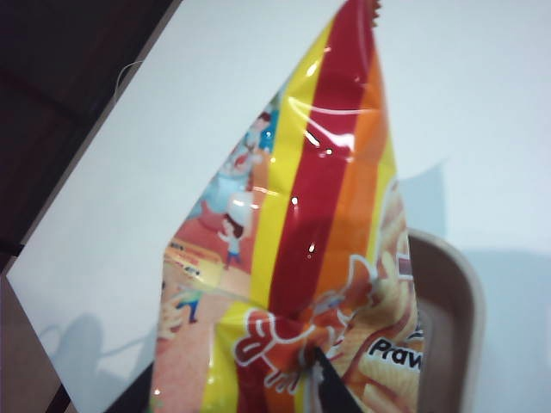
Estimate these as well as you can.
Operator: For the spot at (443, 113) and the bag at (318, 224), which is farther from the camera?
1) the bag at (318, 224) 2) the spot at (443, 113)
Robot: 2) the spot at (443, 113)
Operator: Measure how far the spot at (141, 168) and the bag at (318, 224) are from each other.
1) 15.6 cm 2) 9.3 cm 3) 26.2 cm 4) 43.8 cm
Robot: 4) 43.8 cm
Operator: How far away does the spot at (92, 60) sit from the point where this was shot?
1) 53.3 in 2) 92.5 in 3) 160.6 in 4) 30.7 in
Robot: 2) 92.5 in
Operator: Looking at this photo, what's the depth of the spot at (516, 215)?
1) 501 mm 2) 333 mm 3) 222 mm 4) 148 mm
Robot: 3) 222 mm
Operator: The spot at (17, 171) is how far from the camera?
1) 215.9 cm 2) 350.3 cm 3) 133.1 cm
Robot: 1) 215.9 cm
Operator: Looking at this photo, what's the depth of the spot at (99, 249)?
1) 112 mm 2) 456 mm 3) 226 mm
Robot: 2) 456 mm
